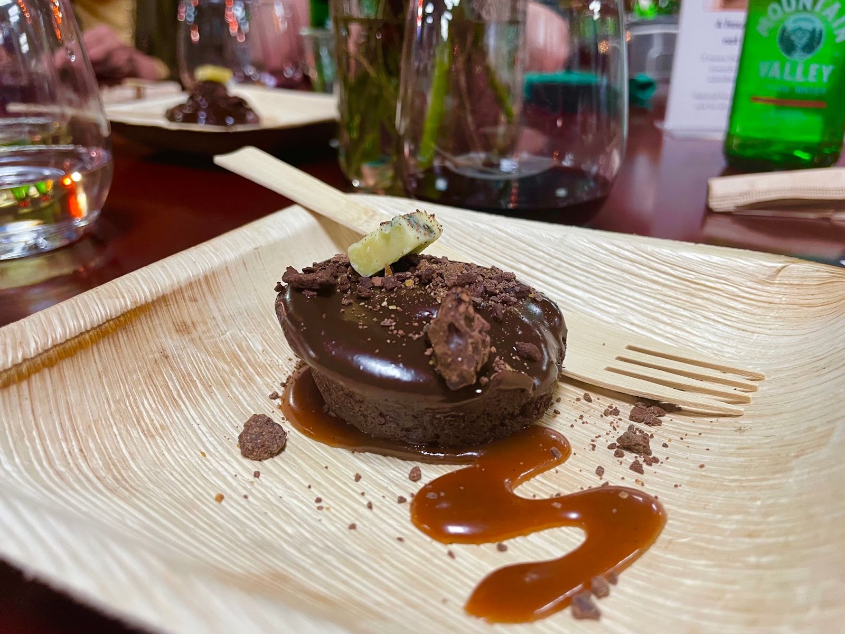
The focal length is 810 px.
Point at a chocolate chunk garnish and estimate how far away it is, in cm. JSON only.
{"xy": [459, 340], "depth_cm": 17.4}
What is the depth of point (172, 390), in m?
0.203
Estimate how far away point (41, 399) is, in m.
0.180
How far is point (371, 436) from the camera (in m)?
0.197
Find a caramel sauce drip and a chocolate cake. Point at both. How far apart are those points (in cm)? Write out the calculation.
Caramel sauce drip: at (505, 511), depth ≈ 17.3 cm
Chocolate cake: at (425, 347), depth ≈ 18.2 cm
Gap across the image ≈ 3.9 cm
Depth gap = 18.2 - 17.3 = 0.9 cm
Total distance = sqrt(gap across the image^2 + depth gap^2) = sqrt(3.9^2 + 0.9^2) = 4.0 cm
